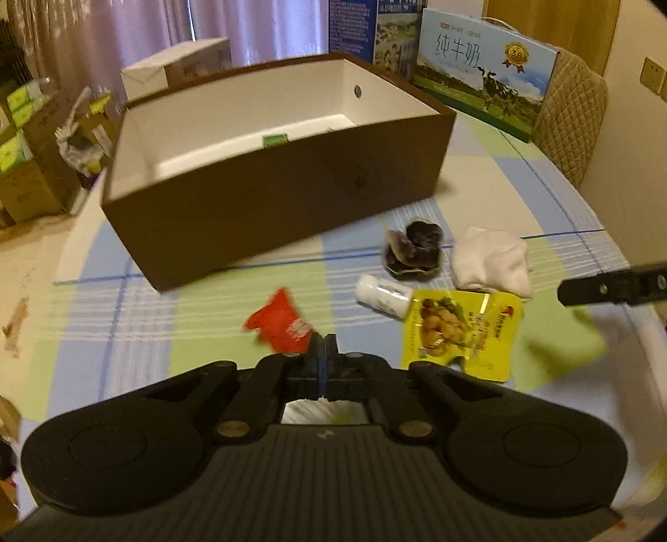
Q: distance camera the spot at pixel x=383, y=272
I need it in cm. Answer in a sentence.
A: The spot at pixel x=383, y=272 has a depth from the camera of 29.7 cm.
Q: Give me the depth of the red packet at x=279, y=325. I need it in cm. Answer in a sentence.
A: From the viewpoint of this photo, the red packet at x=279, y=325 is 23.9 cm away.
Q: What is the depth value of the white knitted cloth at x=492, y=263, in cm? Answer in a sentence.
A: The white knitted cloth at x=492, y=263 lies at roughly 25.5 cm from the camera.
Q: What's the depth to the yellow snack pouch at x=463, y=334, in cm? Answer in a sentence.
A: From where the picture was taken, the yellow snack pouch at x=463, y=334 is about 23.2 cm away.
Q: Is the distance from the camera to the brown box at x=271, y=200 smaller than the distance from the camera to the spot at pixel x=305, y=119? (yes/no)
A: yes
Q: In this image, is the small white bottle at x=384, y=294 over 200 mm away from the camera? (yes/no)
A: yes
